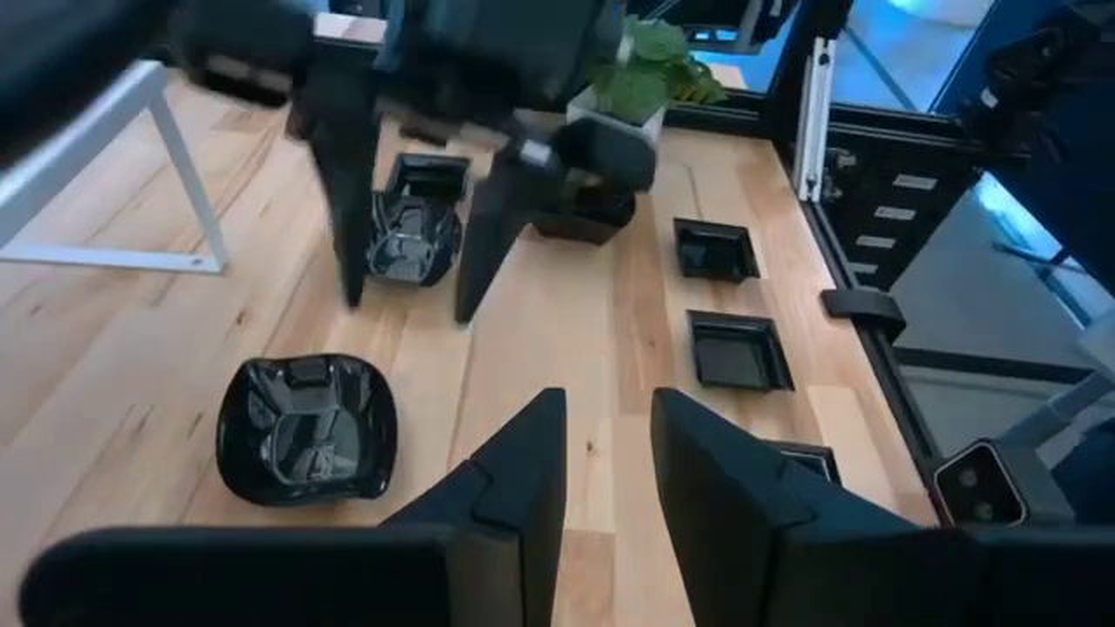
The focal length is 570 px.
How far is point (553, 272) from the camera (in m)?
0.420
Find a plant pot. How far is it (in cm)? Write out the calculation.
Location: (598, 215)
Endpoints: (551, 208), (630, 221)
Apparent size = √((630 − 551)² + (221 − 208)²) = 80 px
Real size ≈ 6.1 cm
Distance from the camera = focal length × real size / apparent size = 570 × 6.1 / 80 = 43.5 cm
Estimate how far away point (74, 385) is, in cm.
30.9
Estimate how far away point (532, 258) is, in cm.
42.7
